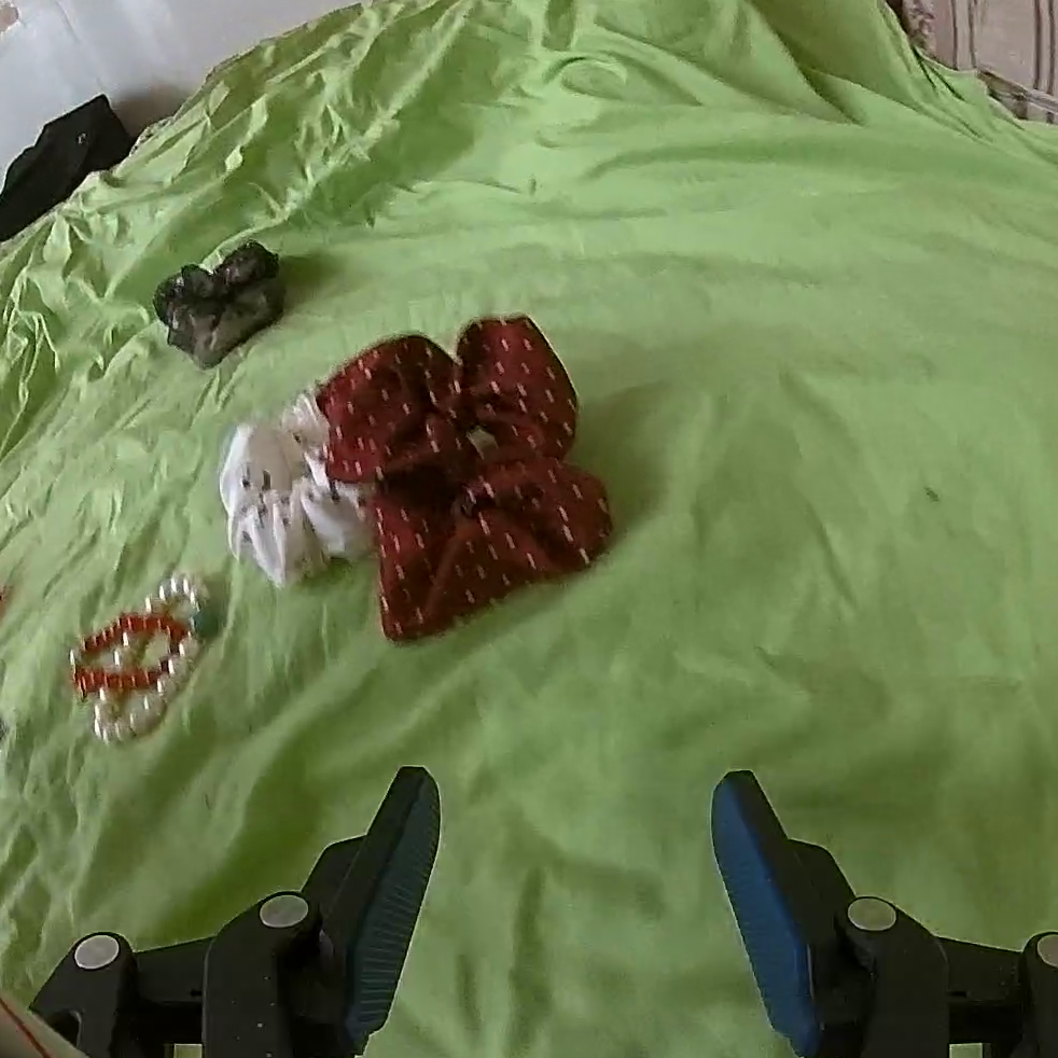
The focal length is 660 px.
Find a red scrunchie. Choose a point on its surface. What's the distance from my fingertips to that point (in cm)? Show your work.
Where the fingertips would meet: pixel (578, 793), depth ≈ 12.9 cm
Red scrunchie: pixel (486, 517), depth ≈ 17.7 cm
Forward = object depth - fingertip depth = 17.7 - 12.9 = 4.8 cm
Right of the fingertips ≈ -2.5 cm
Down from the fingertips ≈ -6.2 cm
Distance = sqrt(forward^2 + right^2 + down^2) = sqrt(4.8^2 + (-2.5)^2 + (-6.2)^2) = 8.2 cm
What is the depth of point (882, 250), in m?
0.219
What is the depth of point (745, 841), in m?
0.095
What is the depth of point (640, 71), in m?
0.296
